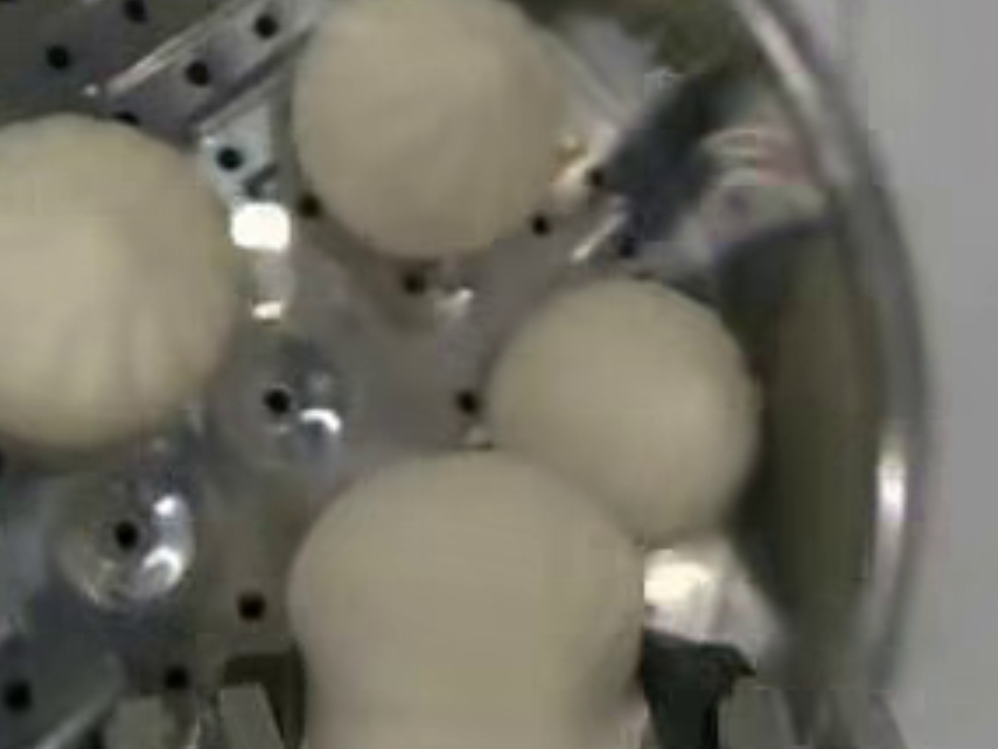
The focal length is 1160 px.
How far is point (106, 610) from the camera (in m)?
0.277
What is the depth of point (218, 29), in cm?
31.5
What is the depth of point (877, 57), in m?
0.572
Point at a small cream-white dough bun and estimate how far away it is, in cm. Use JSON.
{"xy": [64, 257], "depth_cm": 23.5}
